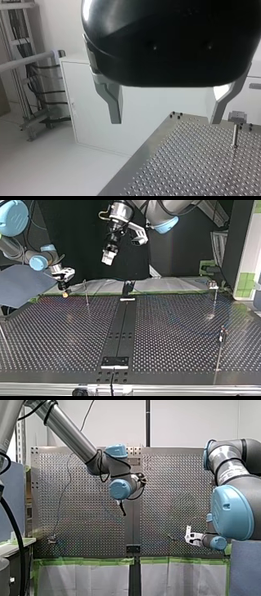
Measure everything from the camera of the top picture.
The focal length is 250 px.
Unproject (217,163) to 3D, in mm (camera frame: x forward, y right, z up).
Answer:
(631, 227, -172)

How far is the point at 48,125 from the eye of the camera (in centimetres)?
226.1

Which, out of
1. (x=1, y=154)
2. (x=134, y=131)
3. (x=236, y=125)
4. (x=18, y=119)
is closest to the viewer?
(x=236, y=125)

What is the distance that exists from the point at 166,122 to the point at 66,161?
116.4cm

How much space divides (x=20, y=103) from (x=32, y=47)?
462 millimetres

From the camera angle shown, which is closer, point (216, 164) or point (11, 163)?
point (216, 164)

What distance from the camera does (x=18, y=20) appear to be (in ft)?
6.341

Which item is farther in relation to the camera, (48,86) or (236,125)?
(48,86)

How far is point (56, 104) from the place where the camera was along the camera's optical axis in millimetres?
2257

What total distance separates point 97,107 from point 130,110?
0.262 m

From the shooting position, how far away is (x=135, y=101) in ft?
5.117

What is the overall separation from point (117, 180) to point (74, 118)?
4.389ft

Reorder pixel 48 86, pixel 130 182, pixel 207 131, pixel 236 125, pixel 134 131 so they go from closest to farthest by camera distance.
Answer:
pixel 130 182
pixel 236 125
pixel 207 131
pixel 134 131
pixel 48 86

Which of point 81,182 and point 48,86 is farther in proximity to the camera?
point 48,86

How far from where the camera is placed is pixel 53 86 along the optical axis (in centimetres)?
218.9

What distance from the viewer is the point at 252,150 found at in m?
0.672

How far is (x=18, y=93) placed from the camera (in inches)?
80.42

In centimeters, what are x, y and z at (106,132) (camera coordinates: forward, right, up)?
(178.4, -17.2, -24.9)

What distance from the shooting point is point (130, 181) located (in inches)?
23.35

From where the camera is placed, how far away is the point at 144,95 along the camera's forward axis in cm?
151.3

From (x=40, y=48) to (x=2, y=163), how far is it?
0.937 m

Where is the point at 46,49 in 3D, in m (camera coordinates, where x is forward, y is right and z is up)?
(2.082, -0.675, 0.393)

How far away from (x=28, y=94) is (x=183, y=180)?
1.901 meters
